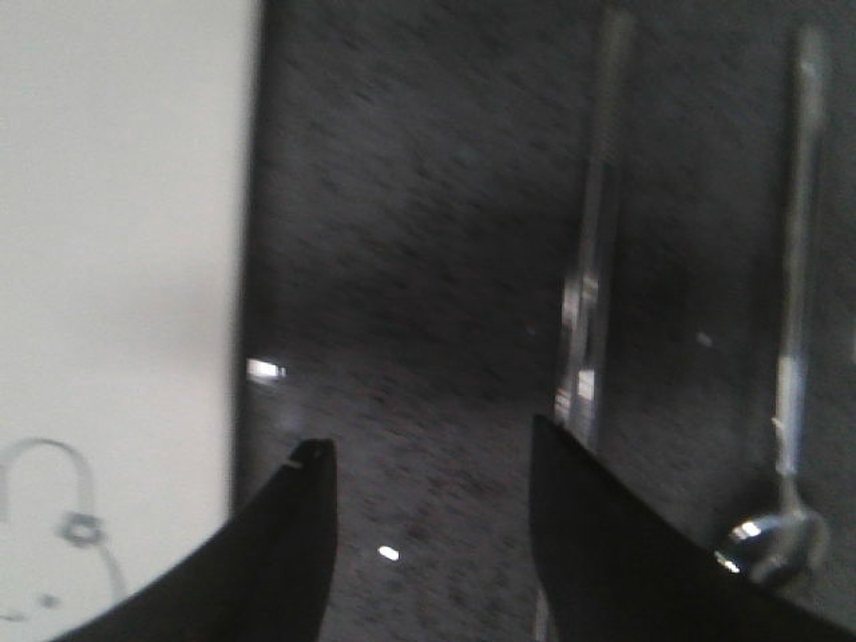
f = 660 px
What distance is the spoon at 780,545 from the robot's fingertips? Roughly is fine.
approximately 0.15 metres
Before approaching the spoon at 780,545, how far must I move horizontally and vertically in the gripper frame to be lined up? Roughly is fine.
0.11 metres right, 0.07 metres down
